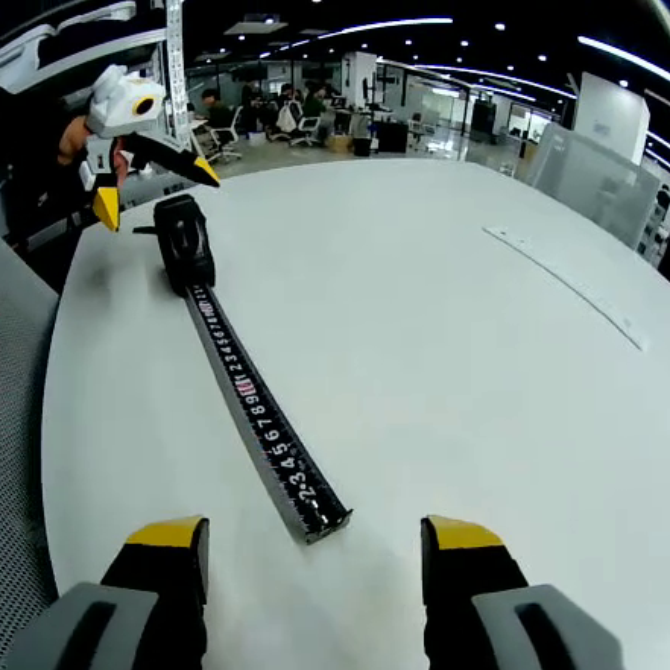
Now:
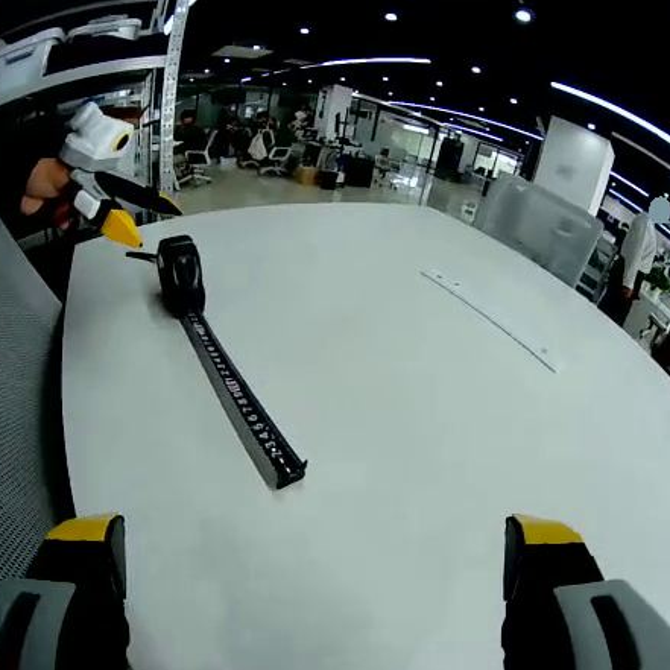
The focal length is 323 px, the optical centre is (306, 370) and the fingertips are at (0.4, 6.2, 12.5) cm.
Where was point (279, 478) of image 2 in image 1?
[309, 531]
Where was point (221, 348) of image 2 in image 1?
[232, 333]
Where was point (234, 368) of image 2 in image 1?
[248, 361]
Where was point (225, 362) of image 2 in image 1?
[237, 352]
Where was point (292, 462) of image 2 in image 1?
[331, 508]
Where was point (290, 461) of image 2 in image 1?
[328, 506]
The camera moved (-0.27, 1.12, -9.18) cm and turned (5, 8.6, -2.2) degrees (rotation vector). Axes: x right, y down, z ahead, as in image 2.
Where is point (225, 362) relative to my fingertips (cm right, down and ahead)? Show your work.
Same point in image 1: (237, 352)
Lens distortion: small
Without the rotation = (237, 352) rotated by (-5, -8.6, 2.2) degrees = (185, 376)
Parallax in x = 185 - 225 = -40 px
Pixels from centre = 185 - 306 = -121 px
Depth = (focal length * move right - pixels from centre * move ahead) / parallax = (323 * (-0.27) - (-121) * (-9.18)) / (-40) = (-87.21 - 1110.78) / (-40) = -1197.99 / (-40) = 29.9 cm
Right of the camera: about -7.7 cm
Down from the camera: about -0.7 cm
From the fingertips = (right, down, depth) - fingertips = (-7.7, -0.7, 29.9) - (0.4, 6.2, 12.5) = (-8.1, -6.9, 17.4) cm
Between the fingers? no
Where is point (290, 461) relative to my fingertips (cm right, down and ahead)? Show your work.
Same point in image 1: (328, 506)
Lens distortion: small
Without the rotation = (328, 506) rotated by (-5, -8.6, 2.2) degrees = (273, 541)
Parallax in y = 541 - 461 = 80 px
Pixels from centre = 541 - 370 = 171 px
Depth = (focal length * move down - pixels from centre * move ahead) / parallax = (323 * 1.12 - 171 * (-9.18)) / 80 = (361.76 - (-1569.78)) / 80 = 1931.54 / 80 = 24.1 cm
Right of the camera: about -1.2 cm
Down from the camera: about 7.0 cm
From the fingertips = (right, down, depth) - fingertips = (-1.2, 7.0, 24.1) - (0.4, 6.2, 12.5) = (-1.6, 0.8, 11.6) cm
Between the fingers? no
